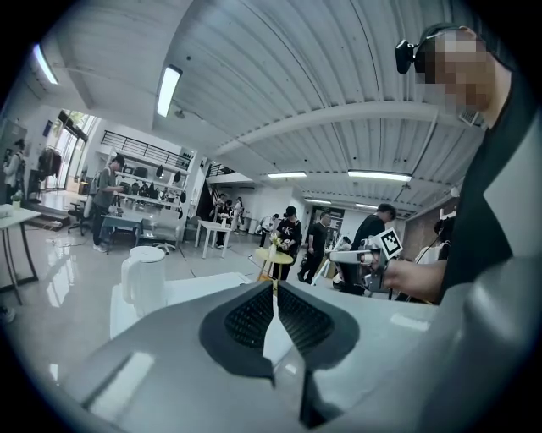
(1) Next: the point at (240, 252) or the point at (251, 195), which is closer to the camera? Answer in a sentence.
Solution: It's the point at (240, 252).
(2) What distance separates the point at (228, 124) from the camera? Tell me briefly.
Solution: About 2.17 meters.
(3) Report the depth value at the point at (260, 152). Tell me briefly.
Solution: 3.12 meters from the camera.
